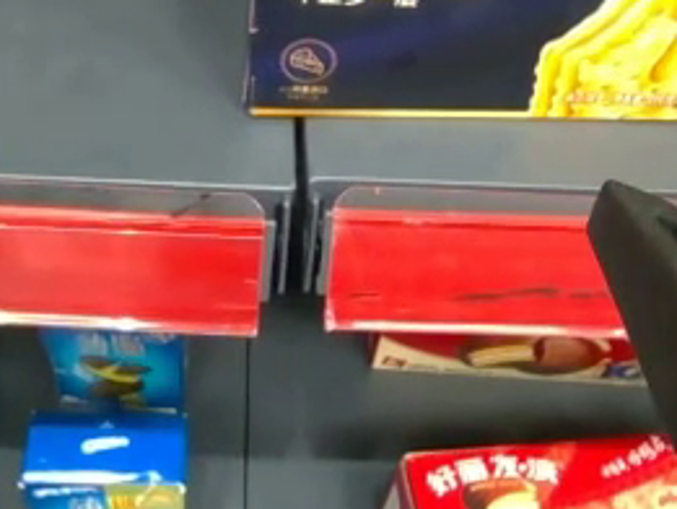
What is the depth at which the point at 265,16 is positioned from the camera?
23.9 centimetres

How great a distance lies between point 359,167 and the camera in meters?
0.260

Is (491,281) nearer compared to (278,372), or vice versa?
(491,281)

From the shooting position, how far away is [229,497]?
1.997ft

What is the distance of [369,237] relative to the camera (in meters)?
0.257

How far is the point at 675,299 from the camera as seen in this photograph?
11.2 cm

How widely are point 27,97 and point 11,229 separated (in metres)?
0.050

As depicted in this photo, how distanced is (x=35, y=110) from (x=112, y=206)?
1.87 inches

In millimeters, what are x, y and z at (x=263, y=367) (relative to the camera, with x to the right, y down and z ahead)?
(-61, 88, 668)

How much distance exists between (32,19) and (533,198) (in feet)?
0.601

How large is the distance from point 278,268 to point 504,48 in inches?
3.71

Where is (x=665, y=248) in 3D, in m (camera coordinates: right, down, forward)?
(0.041, -0.001, 0.116)

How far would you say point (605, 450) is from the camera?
1.784 feet

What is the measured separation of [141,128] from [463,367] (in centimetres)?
46.4

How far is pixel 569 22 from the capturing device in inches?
9.93

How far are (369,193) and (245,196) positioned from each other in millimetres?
37

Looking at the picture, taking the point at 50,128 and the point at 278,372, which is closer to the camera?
the point at 50,128

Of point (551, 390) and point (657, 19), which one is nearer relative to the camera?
point (657, 19)

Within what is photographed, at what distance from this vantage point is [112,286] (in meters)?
0.257

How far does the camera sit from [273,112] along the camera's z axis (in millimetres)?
269

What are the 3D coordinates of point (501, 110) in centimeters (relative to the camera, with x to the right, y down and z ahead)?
(5.0, -4.6, 27.7)
